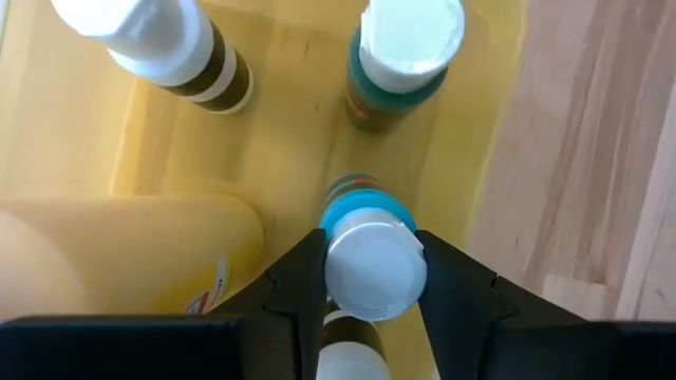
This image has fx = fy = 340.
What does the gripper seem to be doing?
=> It seems to be gripping, or about to grip, a small item by its white top.
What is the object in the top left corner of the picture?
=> a bottle with a white cap
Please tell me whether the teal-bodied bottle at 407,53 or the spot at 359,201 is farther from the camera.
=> the spot at 359,201
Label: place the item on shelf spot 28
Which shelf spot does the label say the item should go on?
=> The label says it should go on shelf spot 28.
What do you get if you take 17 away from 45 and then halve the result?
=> You get 14.
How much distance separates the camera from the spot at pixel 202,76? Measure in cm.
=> 13 centimeters
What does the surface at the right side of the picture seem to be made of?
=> It seems to be made of wood, or something with a wood-grain finish.
